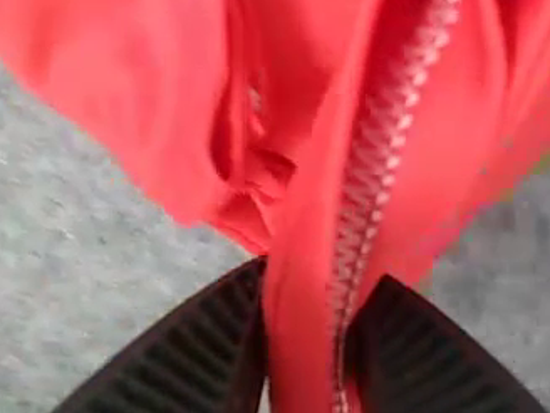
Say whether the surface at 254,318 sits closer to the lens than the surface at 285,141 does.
yep
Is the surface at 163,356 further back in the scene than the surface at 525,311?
nope
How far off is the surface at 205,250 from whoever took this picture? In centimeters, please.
about 23.9 cm
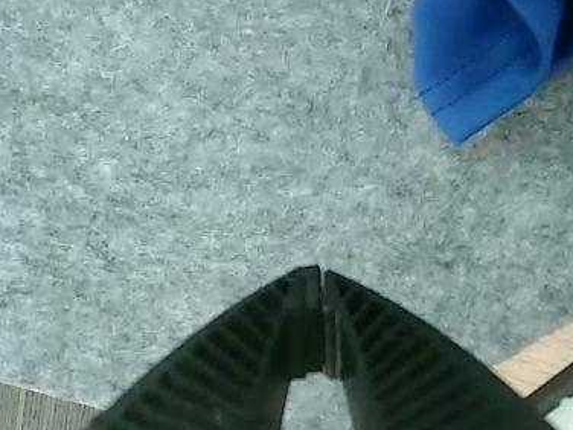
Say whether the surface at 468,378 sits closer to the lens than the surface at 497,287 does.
yep
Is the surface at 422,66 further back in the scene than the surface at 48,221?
nope
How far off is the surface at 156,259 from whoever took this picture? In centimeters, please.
about 21.6 cm
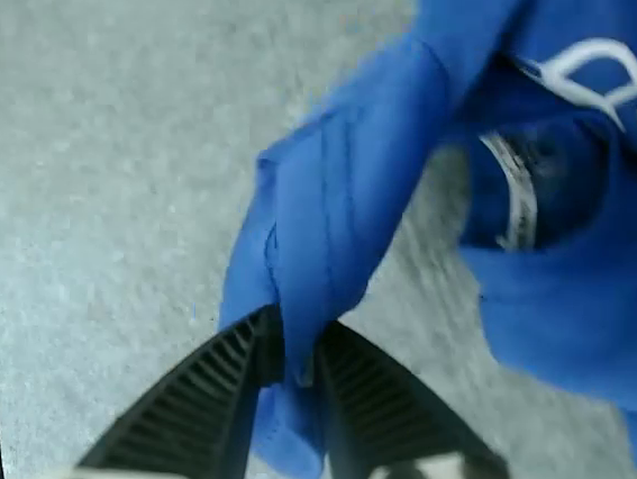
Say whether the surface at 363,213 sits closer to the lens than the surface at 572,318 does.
yep
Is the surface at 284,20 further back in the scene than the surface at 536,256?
yep
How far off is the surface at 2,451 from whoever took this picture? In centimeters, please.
about 40.5 cm
